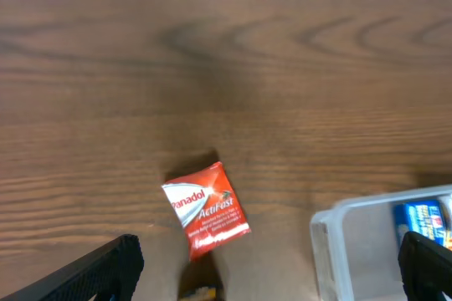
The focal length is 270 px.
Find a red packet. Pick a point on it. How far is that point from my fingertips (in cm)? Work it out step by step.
Where the fingertips would meet: pixel (261, 247), depth ≈ 9.5 cm
Red packet: pixel (201, 196), depth ≈ 29.0 cm
Forward = object depth − fingertip depth = 29.0 − 9.5 = 19.5 cm
Right of the fingertips ≈ -6.6 cm
Down from the fingertips ≈ 1.4 cm
Distance = √(forward² + right² + down²) = √(19.5² + (-6.6)² + 1.4²) = 20.6 cm
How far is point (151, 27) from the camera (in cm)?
36.8
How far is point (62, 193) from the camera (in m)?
0.299
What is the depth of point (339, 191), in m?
0.356
